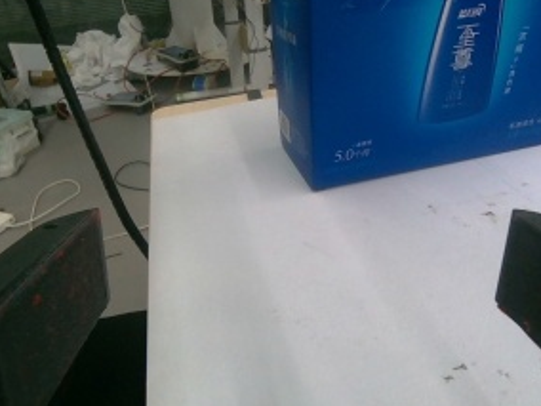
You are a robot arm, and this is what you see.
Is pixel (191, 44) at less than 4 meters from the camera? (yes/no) Yes
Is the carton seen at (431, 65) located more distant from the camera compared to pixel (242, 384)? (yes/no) Yes
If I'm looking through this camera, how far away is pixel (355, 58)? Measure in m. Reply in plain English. Somewhere near 0.32 meters.
